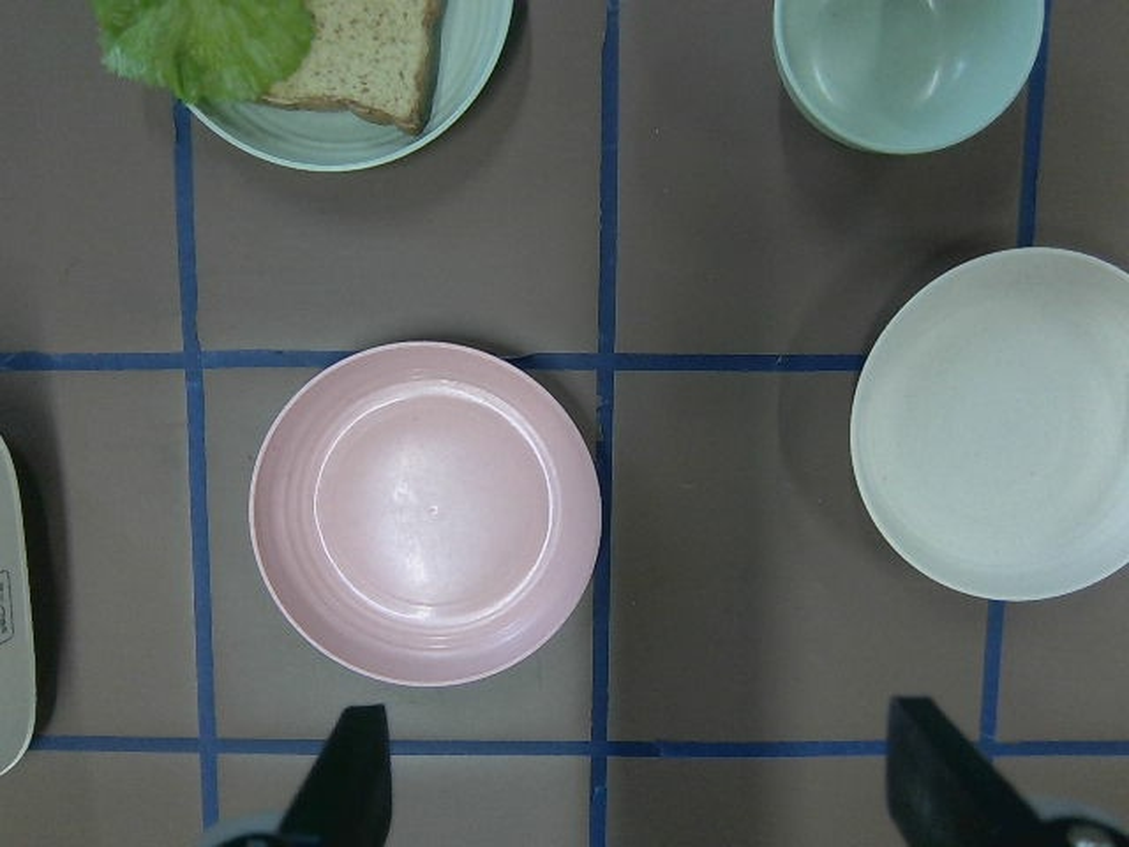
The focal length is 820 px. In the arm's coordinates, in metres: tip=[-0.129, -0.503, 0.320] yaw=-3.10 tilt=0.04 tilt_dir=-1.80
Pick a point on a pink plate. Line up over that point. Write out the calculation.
Pink plate: at (426, 493)
Spot straight below the gripper: (588, 485)
Error right in the picture ~ -0.098 m
Error up in the picture ~ -0.004 m
Picture right, in the arm's axes = (cos(yaw), sin(yaw)) = (cos(-3.10), sin(-3.10)) = (-0.999, -0.042)
Picture up, in the arm's axes = (-sin(yaw), cos(yaw)) = (0.042, -0.999)
Move = error right * picture right + error up * picture up = -0.098 * (-0.999, -0.042) + (-0.004) * (0.042, -0.999) = (0.098, 0.008) m
New position = tip + move = (-0.129, -0.503) + (0.098, 0.008) = (-0.031, -0.495) m
Length of the move = sqrt(0.098**2 + 0.008**2) = 0.098 m
Already lined up (within 0.02 m)? 0.098 >= 0.02, so no
